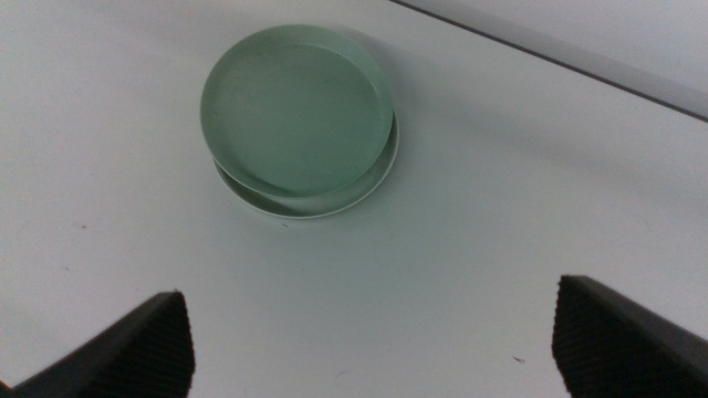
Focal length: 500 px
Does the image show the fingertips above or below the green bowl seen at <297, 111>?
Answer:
below
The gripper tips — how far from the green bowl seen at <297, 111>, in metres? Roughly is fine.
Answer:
approx. 0.43 m
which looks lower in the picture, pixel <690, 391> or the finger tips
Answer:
pixel <690, 391>
